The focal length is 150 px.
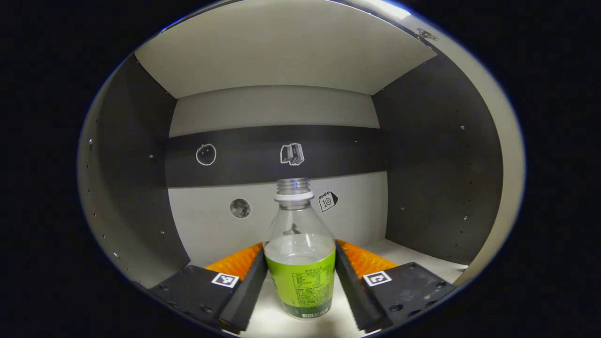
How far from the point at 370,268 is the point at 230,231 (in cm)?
25.9

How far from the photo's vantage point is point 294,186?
0.111m

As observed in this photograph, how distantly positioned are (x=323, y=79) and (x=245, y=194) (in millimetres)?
309

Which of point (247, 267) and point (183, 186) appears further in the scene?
point (183, 186)

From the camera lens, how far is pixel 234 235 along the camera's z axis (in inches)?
9.84

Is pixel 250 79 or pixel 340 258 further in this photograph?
pixel 250 79

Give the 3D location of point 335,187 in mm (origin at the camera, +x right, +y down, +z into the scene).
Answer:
(70, 35, 289)

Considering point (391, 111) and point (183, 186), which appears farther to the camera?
point (391, 111)

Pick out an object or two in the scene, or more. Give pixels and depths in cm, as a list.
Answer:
- bottle [300,262]: 8.9 cm

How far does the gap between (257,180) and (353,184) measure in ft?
0.632

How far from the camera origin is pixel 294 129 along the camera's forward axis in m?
0.275

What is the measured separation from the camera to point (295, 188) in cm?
11.0

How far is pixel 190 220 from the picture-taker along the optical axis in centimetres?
23.2

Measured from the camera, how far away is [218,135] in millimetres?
248

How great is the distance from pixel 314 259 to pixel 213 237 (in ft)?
0.829

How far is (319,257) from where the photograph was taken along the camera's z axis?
9.3 cm

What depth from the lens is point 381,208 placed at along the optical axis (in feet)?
1.028

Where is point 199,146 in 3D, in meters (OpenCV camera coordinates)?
(-0.195, -0.054, 0.241)
